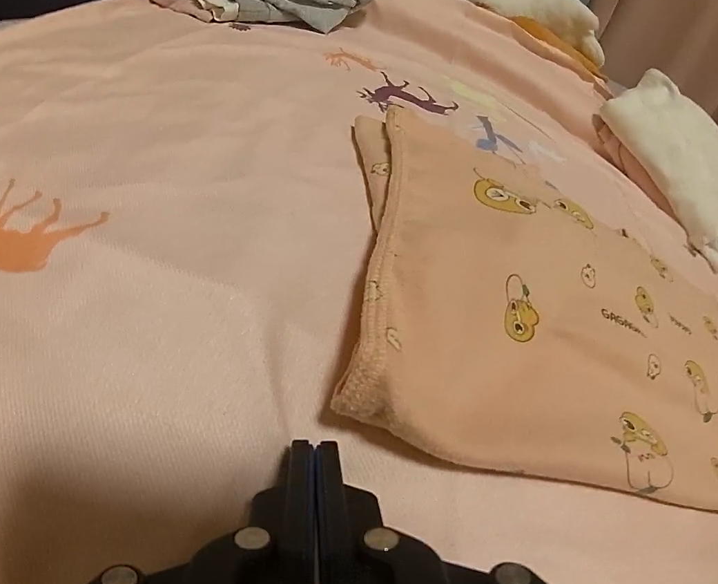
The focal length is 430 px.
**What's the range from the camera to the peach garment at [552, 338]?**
The peach garment at [552, 338] sits 6.8 inches from the camera.

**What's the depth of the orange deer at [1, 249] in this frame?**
The orange deer at [1, 249] sits 4.7 inches from the camera.

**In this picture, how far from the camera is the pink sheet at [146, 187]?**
Seen from the camera, the pink sheet at [146, 187] lies at a depth of 6.5 inches.

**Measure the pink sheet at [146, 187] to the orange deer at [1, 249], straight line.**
Going straight from the pink sheet at [146, 187] to the orange deer at [1, 249] covers 2.7 inches.

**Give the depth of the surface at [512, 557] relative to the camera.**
The estimated depth of the surface at [512, 557] from the camera is 4.3 inches.

